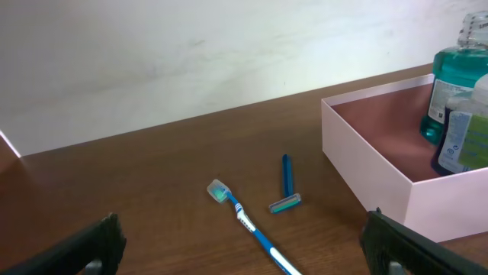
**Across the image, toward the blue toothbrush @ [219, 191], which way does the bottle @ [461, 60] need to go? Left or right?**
left

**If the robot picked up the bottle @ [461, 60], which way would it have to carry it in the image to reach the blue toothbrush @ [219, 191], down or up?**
down

